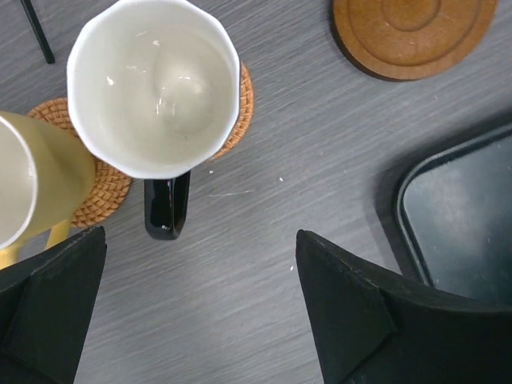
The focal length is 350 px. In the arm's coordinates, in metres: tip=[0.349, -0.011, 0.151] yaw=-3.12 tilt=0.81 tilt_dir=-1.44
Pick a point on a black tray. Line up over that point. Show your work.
Black tray: at (472, 192)
Where the gripper would land: (220, 203)
Error right in the image ≈ 0.191 m
Error up in the image ≈ 0.009 m
Image right, in the arm's axes = (cos(yaw), sin(yaw)) = (cos(-3.12), sin(-3.12)) = (-1.000, -0.022)
Image up, in the arm's axes = (-sin(yaw), cos(yaw)) = (0.022, -1.000)
Move = error right · image right + error up · image up = 0.191 · (-1.000, -0.022) + 0.009 · (0.022, -1.000) = (-0.191, -0.013) m
Goal = tip + move = (0.349, -0.011) + (-0.191, -0.013) = (0.158, -0.024) m
Distance to move = √((-0.191)² + (-0.013)²) = 0.191 m
Lined up to begin with (within 0.02 m)? 0.191 ≥ 0.02, so no
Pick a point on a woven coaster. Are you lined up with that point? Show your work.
Woven coaster: at (246, 118)
Where the gripper would land: (220, 203)
Error right in the image ≈ 0.020 m
Error up in the image ≈ 0.067 m
Image right, in the arm's axes = (cos(yaw), sin(yaw)) = (cos(-3.12), sin(-3.12)) = (-1.000, -0.022)
Image up, in the arm's axes = (-sin(yaw), cos(yaw)) = (0.022, -1.000)
Move = error right · image right + error up · image up = 0.020 · (-1.000, -0.022) + 0.067 · (0.022, -1.000) = (-0.019, -0.067) m
Goal = tip + move = (0.349, -0.011) + (-0.019, -0.067) = (0.330, -0.078) m
Distance to move = √((-0.019)² + (-0.067)²) = 0.070 m
Lined up (within 0.02 m)? 0.070 ≥ 0.02, so no
